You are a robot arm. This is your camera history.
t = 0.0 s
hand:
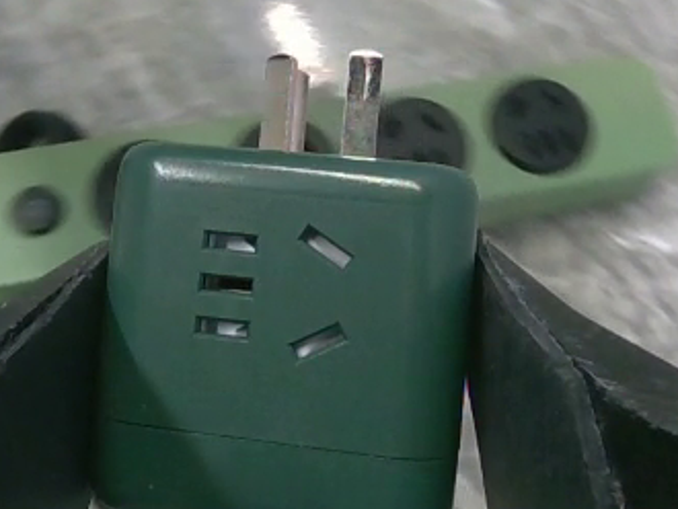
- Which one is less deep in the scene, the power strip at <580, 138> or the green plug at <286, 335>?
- The green plug.
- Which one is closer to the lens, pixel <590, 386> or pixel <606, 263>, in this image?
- Pixel <590, 386>.
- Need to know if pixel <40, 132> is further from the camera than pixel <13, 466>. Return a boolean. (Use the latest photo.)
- True
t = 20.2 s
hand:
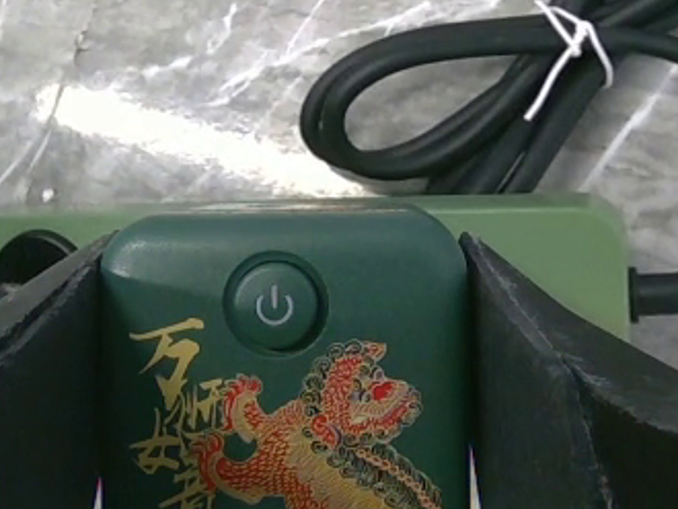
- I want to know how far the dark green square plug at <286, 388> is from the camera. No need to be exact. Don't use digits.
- Twelve centimetres.
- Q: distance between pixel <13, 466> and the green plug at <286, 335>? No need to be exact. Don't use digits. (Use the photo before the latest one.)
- Four centimetres.
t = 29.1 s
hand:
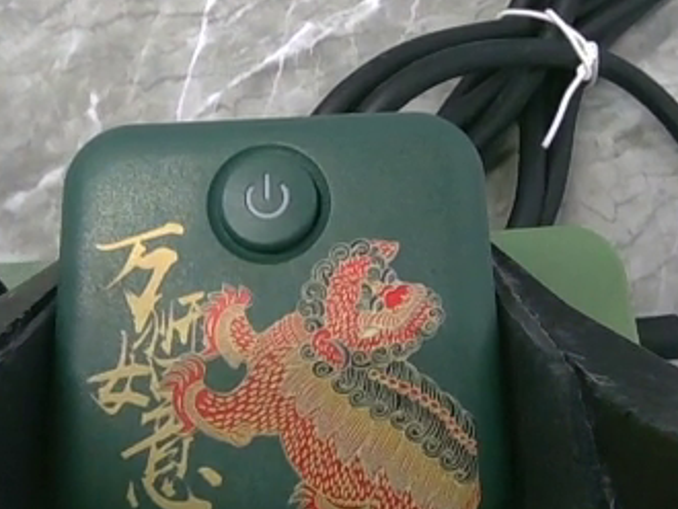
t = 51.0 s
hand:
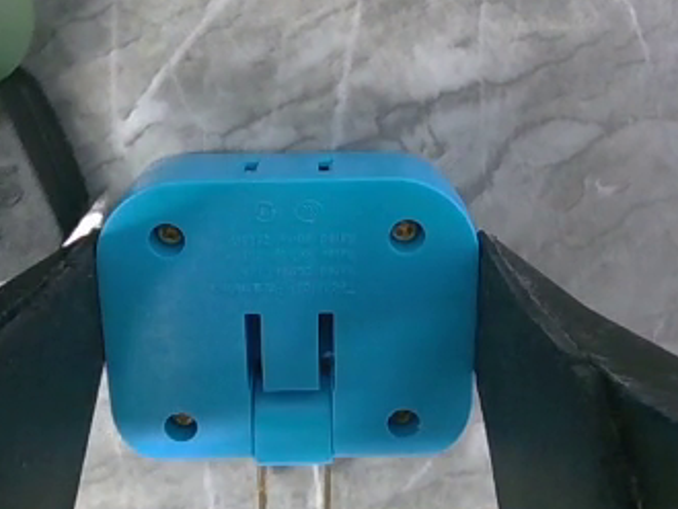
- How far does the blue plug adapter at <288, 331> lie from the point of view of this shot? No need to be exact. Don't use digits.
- Fourteen centimetres.
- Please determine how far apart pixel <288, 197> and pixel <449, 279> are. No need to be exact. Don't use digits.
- Three centimetres.
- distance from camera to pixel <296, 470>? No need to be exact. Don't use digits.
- Seventeen centimetres.
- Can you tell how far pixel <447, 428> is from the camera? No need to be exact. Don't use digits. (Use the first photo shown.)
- Twelve centimetres.
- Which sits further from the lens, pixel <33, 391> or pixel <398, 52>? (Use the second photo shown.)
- Pixel <398, 52>.
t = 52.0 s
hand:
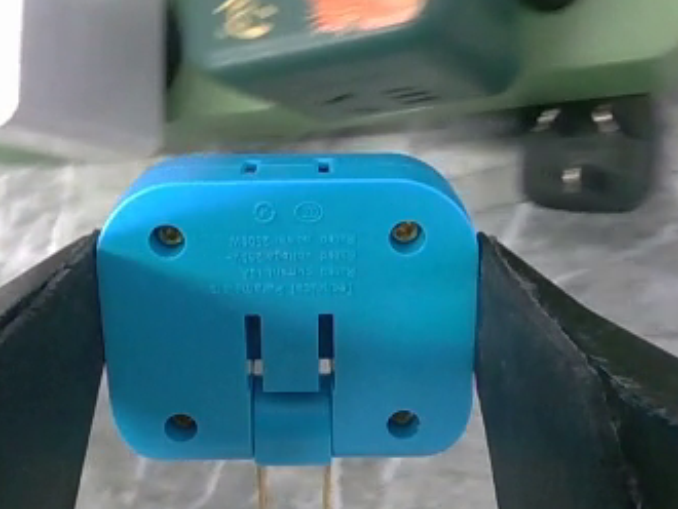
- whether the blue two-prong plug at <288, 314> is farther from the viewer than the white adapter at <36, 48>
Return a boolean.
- False
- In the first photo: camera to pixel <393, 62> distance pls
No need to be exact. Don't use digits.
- Thirty-two centimetres.
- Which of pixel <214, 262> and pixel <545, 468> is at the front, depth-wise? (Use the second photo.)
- Pixel <545, 468>.
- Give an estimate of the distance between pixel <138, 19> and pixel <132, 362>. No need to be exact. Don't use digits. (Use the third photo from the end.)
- Fifteen centimetres.
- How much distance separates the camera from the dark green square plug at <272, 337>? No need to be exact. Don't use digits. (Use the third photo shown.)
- Nine centimetres.
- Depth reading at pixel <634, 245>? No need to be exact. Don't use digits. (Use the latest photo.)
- Twenty-three centimetres.
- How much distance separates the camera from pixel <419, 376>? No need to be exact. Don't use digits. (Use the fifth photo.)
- Fifteen centimetres.
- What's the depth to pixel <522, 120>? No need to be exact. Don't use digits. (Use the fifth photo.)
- Twenty-two centimetres.
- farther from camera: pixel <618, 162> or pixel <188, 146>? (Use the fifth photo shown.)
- Pixel <188, 146>.
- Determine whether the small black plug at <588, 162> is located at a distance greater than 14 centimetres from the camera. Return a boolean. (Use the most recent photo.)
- True
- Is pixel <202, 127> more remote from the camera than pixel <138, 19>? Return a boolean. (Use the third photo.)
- False
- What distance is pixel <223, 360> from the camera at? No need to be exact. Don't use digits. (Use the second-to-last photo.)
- Fourteen centimetres.
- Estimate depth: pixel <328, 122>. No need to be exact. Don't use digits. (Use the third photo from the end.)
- Ten centimetres.
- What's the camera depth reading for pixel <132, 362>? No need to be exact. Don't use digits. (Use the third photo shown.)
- Nine centimetres.
